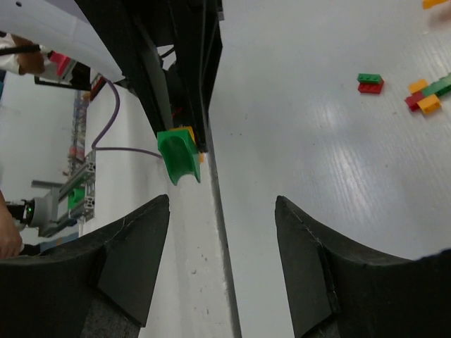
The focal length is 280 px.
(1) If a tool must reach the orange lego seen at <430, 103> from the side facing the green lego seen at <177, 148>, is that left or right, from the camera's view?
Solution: left
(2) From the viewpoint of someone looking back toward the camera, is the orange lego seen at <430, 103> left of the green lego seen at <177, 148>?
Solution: yes
